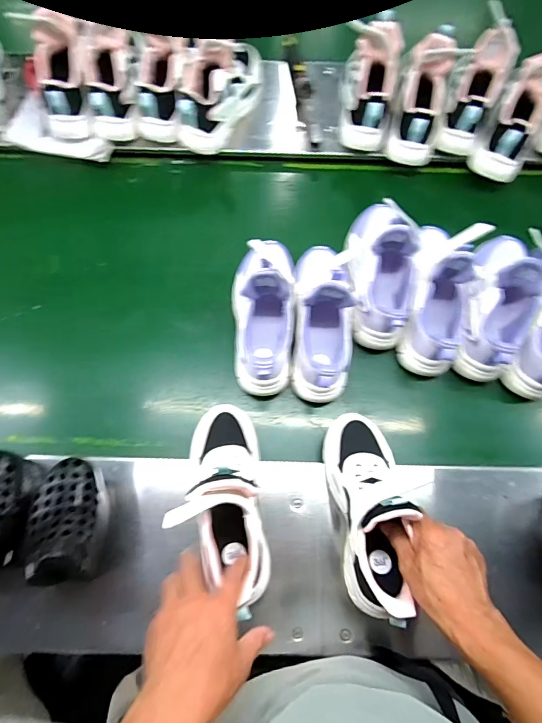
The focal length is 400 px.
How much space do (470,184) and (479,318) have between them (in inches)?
12.64

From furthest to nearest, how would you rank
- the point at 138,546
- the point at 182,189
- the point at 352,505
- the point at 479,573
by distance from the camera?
the point at 182,189 → the point at 138,546 → the point at 352,505 → the point at 479,573

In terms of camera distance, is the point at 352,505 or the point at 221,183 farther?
the point at 221,183

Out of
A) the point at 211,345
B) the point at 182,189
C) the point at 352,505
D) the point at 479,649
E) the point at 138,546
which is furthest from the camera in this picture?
the point at 182,189

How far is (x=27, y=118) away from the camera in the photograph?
745 mm

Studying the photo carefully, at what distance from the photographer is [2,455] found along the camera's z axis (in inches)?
20.12

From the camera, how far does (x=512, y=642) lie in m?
0.359

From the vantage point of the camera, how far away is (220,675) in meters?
0.331

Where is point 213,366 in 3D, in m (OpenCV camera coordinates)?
(-0.092, 0.008, 0.643)

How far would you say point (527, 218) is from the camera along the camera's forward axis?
2.494 ft

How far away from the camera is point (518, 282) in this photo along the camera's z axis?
57.8cm

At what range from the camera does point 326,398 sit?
60.2 cm

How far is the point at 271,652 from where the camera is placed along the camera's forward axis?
1.600 ft

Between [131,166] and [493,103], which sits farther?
[131,166]

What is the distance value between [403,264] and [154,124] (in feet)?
1.671

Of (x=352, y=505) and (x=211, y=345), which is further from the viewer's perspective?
(x=211, y=345)

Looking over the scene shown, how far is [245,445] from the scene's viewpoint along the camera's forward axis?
0.532 metres

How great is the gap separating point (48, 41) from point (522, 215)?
2.892 feet

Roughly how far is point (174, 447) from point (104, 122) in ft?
1.957

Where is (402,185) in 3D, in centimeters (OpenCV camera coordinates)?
(25.6, -34.2, 77.7)

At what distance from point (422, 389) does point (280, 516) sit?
30.9cm

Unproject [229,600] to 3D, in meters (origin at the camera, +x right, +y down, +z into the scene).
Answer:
(-0.040, 0.231, 0.386)

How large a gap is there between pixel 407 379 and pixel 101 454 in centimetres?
48.8
